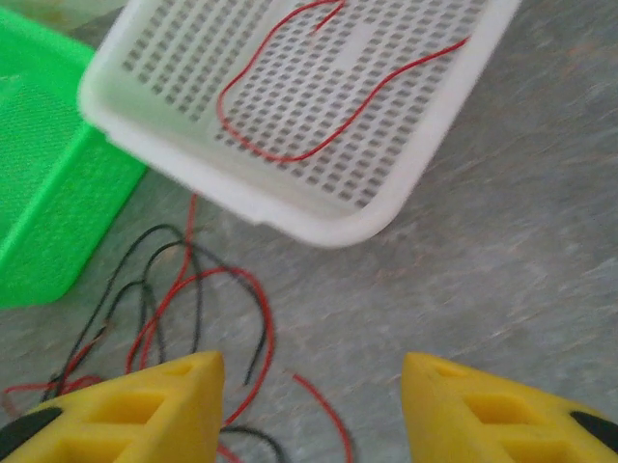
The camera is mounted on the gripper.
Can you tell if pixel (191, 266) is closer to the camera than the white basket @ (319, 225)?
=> no
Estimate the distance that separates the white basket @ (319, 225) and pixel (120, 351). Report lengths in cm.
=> I get 25.5 centimetres.
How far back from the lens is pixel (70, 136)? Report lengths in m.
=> I'd estimate 0.431 metres.
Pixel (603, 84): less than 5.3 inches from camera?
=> no
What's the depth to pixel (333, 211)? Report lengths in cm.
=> Somewhere near 29.2 centimetres.
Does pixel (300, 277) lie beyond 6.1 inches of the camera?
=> yes
